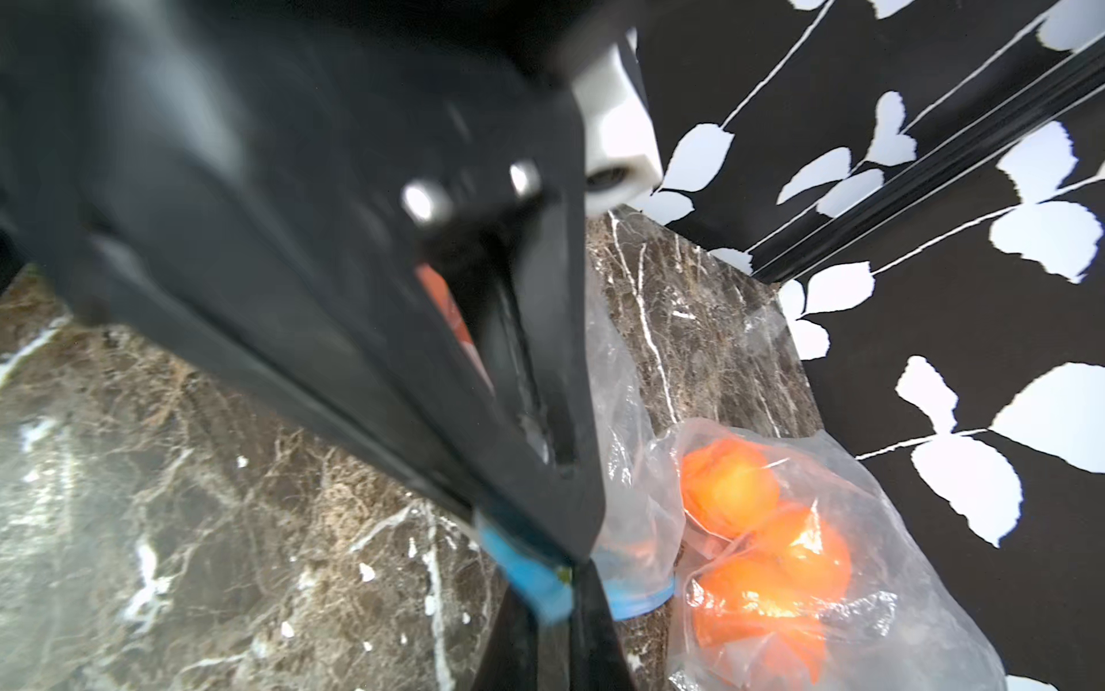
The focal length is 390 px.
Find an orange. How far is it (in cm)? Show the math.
Position in the image: (727, 478)
Edge pixels: (685, 508), (768, 468)
Size in pixels = sqrt((768 - 685)^2 + (508 - 468)^2) = 92 px
Physical size ≈ 6.8 cm
Distance from the camera = focal length * physical size / size in pixels = 390 * 6.8 / 92 = 28.8 cm
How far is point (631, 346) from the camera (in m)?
0.37
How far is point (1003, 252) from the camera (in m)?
0.44
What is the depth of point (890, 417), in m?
0.49
